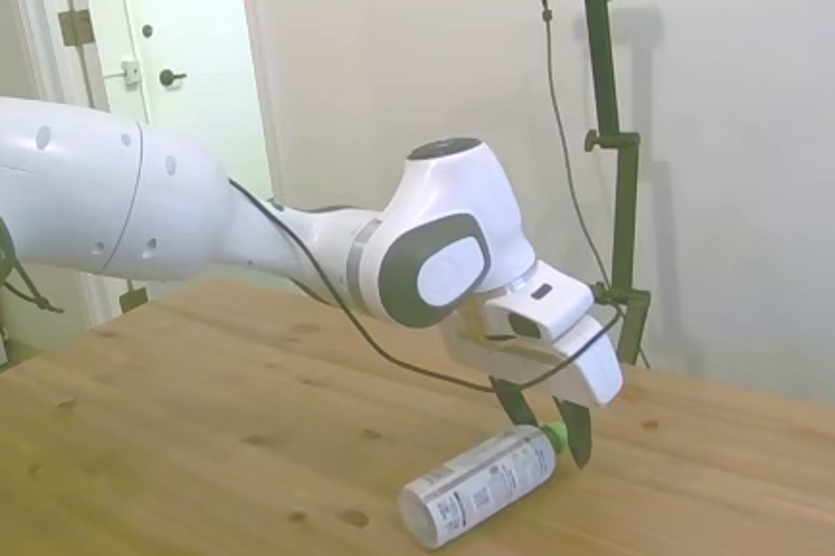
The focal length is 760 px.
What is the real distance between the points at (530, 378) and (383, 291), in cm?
20.5
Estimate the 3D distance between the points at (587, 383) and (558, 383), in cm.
4.1
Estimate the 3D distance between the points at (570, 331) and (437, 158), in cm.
18.6
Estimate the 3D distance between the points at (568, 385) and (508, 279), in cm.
10.8
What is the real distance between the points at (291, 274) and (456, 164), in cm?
17.8
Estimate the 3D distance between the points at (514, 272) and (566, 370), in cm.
9.6
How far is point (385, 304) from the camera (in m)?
0.60
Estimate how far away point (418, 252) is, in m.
0.59
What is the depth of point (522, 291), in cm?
66.6
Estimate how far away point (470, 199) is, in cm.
63.7
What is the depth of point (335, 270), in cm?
65.4
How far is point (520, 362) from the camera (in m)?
0.71
